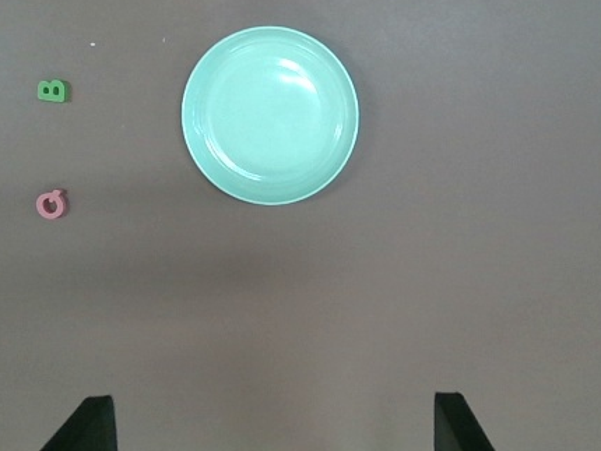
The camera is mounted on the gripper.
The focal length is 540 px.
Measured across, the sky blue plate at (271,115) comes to 20 cm.
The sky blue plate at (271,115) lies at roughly 62 cm from the camera.
